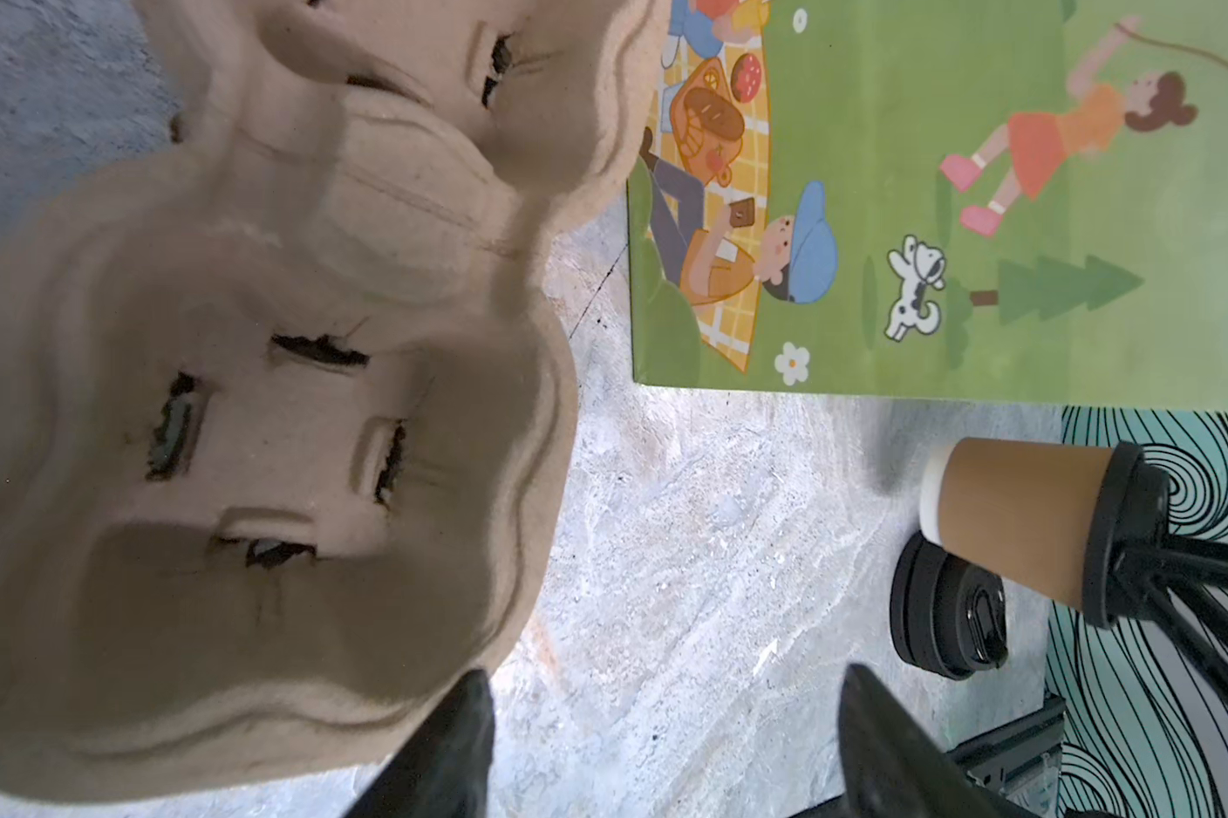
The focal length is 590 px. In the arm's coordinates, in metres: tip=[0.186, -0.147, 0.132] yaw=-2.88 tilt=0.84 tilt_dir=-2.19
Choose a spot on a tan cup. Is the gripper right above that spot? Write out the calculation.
Tan cup: at (1021, 525)
Where the gripper would land: (498, 593)
Error right in the picture: about 0.279 m
Error up in the picture: about -0.026 m, after correcting for the viewing angle (in raw pixels, the point is above the landing spot)
Picture right, in the arm's axes = (cos(yaw), sin(yaw)) = (cos(-2.88), sin(-2.88)) = (-0.966, -0.259)
Picture up, in the arm's axes = (-sin(yaw), cos(yaw)) = (0.259, -0.966)
Move = error right * picture right + error up * picture up = 0.279 * (-0.966, -0.259) + (-0.026) * (0.259, -0.966) = (-0.276, -0.047) m
Goal = tip + move = (0.186, -0.147) + (-0.276, -0.047) = (-0.090, -0.194) m
Distance to move = sqrt((-0.276)^2 + (-0.047)^2) = 0.280 m
Lined up (within 0.02 m)? 0.280 >= 0.02, so no
